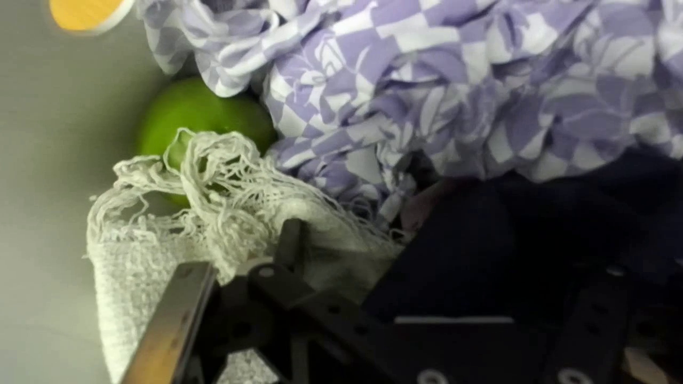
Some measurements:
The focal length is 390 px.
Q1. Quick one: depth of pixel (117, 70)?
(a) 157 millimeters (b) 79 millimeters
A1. a

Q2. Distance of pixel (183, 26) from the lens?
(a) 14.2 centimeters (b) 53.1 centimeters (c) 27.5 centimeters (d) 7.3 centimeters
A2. a

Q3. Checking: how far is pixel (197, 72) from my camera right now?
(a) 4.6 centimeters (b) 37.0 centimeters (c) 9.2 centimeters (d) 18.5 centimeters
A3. d

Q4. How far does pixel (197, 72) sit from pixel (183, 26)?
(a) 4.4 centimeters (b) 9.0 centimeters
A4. a

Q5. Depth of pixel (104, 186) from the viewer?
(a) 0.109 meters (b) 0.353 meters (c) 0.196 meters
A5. c

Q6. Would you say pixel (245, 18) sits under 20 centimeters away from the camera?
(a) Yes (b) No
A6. a

